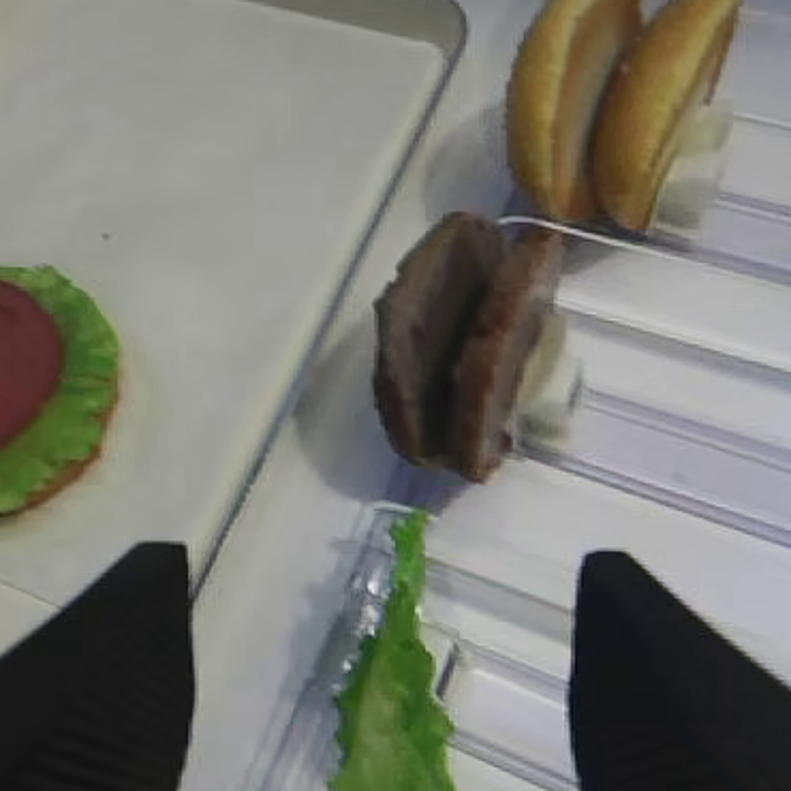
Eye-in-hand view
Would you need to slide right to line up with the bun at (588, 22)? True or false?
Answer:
True.
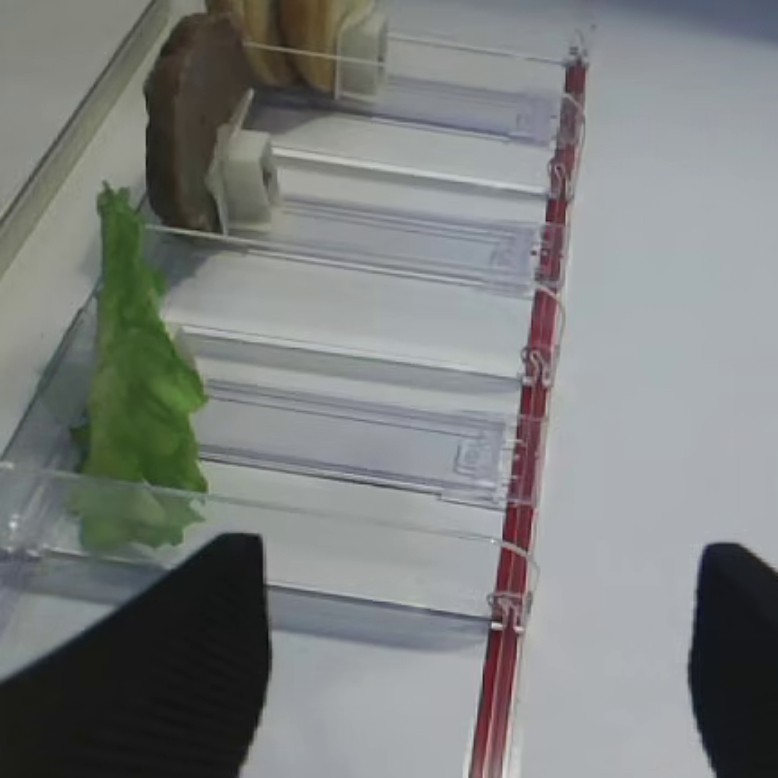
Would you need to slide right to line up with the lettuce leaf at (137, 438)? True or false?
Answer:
False.
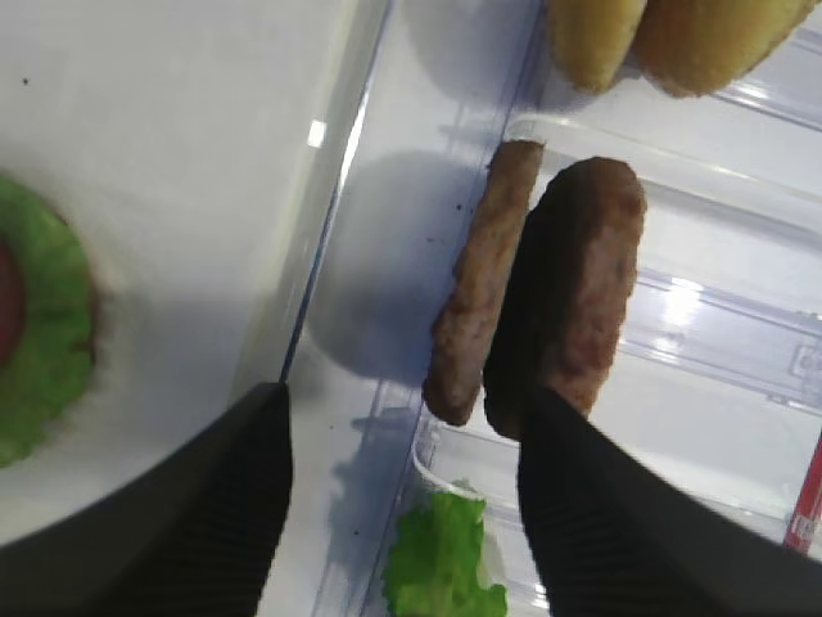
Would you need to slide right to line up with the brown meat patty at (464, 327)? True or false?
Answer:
True.
